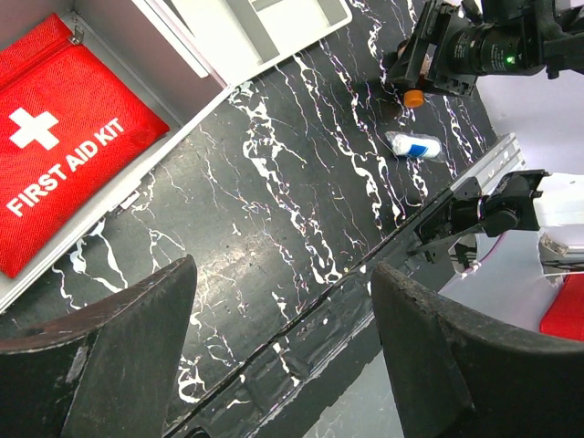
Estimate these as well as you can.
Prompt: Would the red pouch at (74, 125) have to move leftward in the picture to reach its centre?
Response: no

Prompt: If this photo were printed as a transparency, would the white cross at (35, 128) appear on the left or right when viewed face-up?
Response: left

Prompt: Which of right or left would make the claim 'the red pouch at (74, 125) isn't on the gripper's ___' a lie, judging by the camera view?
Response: left

